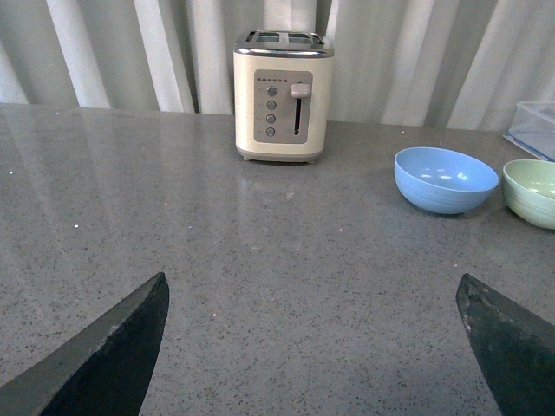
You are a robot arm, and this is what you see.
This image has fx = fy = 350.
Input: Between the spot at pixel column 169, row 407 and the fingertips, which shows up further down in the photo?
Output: The spot at pixel column 169, row 407.
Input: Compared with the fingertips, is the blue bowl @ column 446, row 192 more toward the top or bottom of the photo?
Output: Top.
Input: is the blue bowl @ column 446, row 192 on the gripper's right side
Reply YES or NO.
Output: YES.
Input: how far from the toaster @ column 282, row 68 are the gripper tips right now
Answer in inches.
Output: 18 inches.
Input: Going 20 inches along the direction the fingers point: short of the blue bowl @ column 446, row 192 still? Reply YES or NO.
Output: NO.
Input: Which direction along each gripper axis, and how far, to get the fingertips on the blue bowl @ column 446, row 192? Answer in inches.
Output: 8 inches to the right, 5 inches down and 12 inches forward.
